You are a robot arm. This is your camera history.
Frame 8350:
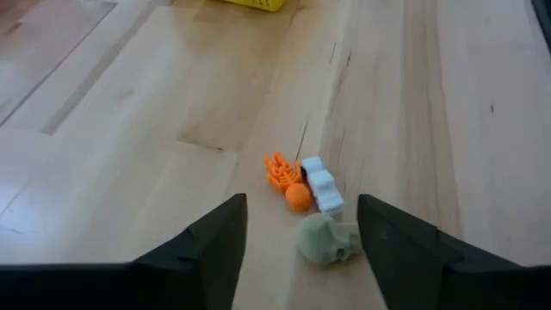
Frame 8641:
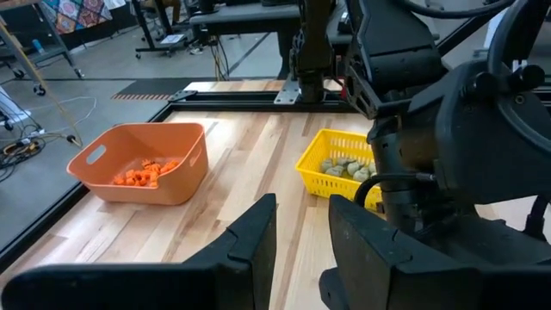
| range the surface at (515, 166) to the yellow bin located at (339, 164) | 12.3 inches |
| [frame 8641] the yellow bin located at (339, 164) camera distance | 17.9 inches |
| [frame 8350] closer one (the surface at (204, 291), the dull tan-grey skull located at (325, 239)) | the surface at (204, 291) |
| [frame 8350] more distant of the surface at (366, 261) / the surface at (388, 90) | the surface at (388, 90) |
